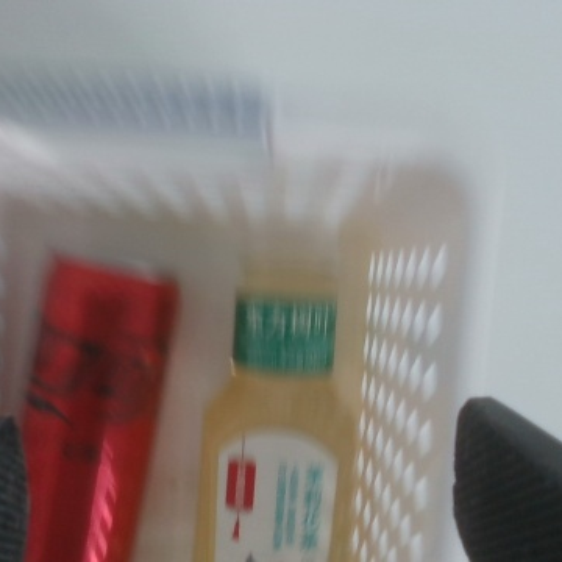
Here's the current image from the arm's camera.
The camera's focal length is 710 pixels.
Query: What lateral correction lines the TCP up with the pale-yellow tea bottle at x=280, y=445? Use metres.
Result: 0.015 metres right
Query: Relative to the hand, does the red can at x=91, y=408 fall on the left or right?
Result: left
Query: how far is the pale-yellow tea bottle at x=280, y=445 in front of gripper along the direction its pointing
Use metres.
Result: 0.109 metres
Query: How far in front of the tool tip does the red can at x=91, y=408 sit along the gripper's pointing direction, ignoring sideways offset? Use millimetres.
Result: 127 millimetres
